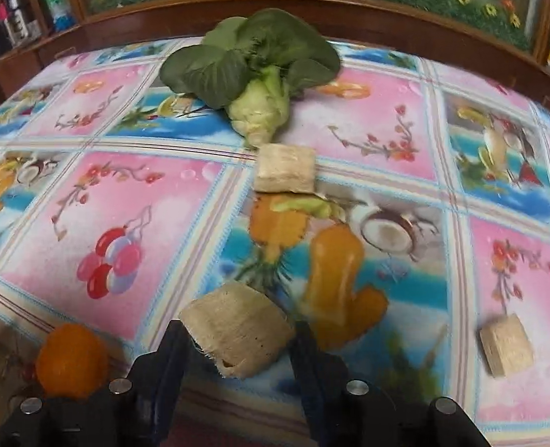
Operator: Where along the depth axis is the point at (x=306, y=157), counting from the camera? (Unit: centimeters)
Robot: About 16.5 centimeters.
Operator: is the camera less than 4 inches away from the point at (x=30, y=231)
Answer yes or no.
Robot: no
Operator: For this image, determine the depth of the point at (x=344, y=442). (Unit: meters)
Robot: Around 0.061 meters.
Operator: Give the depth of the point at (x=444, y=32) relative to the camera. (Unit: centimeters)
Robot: Maybe 72.0 centimeters.
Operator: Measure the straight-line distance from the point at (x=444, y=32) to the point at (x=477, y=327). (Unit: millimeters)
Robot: Best guess: 991 millimeters.
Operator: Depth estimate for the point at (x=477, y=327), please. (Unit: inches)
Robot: Maybe 4.9 inches.
